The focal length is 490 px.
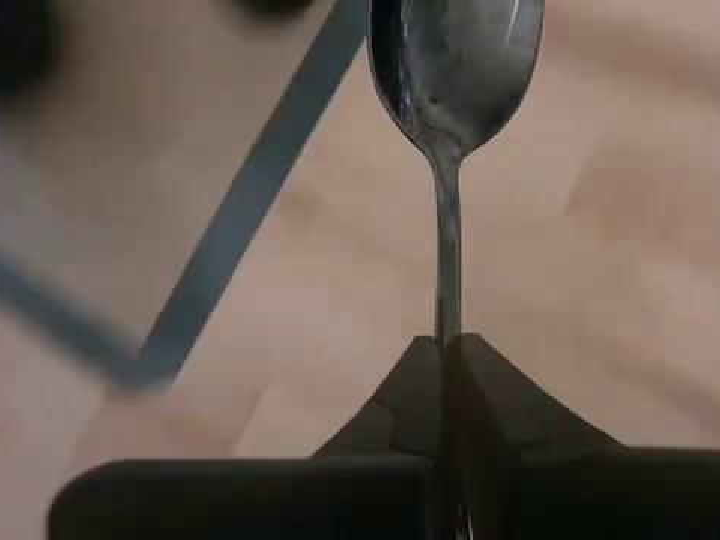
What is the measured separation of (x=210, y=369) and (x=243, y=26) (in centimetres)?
18.6

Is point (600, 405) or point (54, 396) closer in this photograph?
point (600, 405)

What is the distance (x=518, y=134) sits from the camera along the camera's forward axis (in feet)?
0.73

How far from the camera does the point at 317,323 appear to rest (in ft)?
0.79

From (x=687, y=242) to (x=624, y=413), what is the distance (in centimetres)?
7.8

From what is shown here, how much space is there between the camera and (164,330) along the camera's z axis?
0.859ft

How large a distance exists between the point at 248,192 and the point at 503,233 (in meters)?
0.13

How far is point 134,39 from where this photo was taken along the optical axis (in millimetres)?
290

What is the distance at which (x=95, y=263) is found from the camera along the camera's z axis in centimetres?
27.9

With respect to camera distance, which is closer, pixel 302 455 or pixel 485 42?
pixel 485 42

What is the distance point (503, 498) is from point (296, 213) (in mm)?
201

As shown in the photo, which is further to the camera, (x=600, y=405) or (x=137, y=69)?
(x=137, y=69)

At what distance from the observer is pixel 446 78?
0.368 feet

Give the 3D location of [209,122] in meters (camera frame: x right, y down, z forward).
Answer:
(-0.081, -0.080, 0.270)

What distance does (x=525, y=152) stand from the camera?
22.2cm

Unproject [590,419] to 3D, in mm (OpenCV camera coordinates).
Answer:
(99, 64, 201)

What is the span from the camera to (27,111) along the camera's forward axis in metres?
0.30

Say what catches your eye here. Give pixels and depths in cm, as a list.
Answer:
- shiny metal spoon [452, 90]: 11.3 cm
